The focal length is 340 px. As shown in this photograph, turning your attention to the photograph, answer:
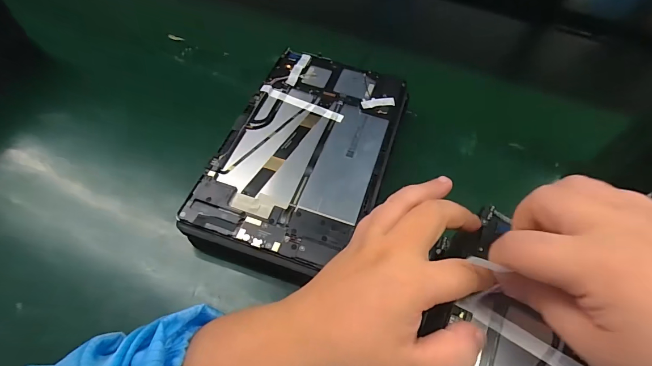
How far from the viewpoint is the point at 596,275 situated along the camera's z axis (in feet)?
0.456

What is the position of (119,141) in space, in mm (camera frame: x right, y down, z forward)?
(-317, -63, 522)

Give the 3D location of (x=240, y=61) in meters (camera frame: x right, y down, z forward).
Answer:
(-0.114, -0.161, 0.451)

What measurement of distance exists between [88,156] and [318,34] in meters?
0.363

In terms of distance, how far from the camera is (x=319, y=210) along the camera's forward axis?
0.943 feet

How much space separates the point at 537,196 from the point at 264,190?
204 mm

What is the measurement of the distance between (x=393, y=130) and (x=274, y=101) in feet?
0.417

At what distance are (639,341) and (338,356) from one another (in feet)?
0.409

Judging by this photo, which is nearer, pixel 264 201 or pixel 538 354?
pixel 538 354

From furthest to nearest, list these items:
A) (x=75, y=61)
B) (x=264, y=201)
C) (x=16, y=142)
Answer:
(x=75, y=61), (x=16, y=142), (x=264, y=201)

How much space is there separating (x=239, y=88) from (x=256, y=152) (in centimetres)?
15.9

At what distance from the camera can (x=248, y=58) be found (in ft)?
1.496

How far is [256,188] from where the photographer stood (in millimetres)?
299

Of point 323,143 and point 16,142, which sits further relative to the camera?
point 16,142

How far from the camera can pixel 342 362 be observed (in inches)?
6.86

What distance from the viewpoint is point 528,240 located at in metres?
0.162

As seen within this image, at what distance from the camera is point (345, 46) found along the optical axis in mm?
486

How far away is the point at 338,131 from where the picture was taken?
33.9 centimetres

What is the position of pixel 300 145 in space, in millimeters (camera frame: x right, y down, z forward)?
(-25, -36, 329)

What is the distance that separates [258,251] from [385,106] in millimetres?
198

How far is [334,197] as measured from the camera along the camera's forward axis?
11.70 inches

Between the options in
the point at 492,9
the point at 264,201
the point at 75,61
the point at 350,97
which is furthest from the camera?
the point at 492,9

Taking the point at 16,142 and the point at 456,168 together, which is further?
the point at 16,142
